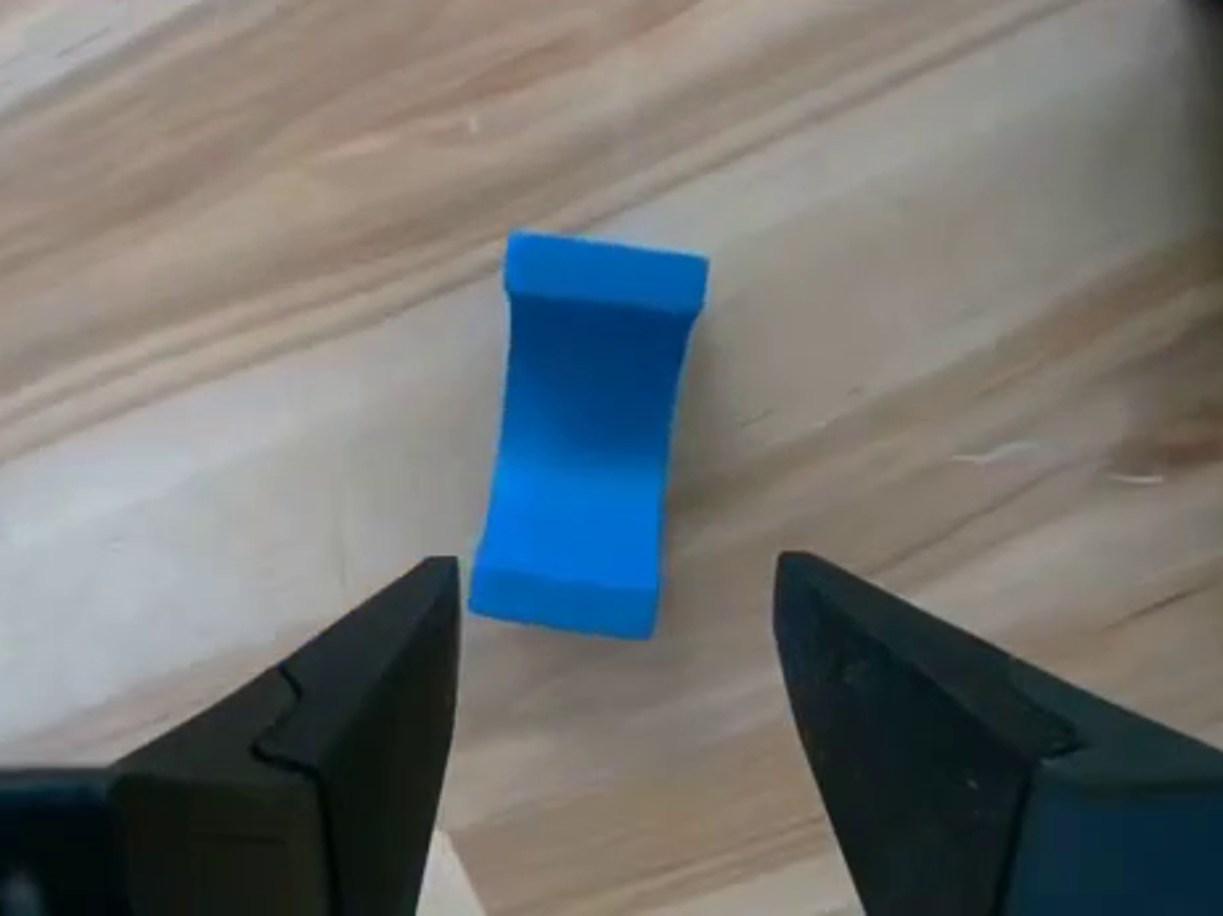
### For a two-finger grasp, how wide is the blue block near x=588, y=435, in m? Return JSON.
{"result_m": 0.029}

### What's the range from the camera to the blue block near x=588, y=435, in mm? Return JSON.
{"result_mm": 144}

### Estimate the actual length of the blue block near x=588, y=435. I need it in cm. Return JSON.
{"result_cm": 6.1}

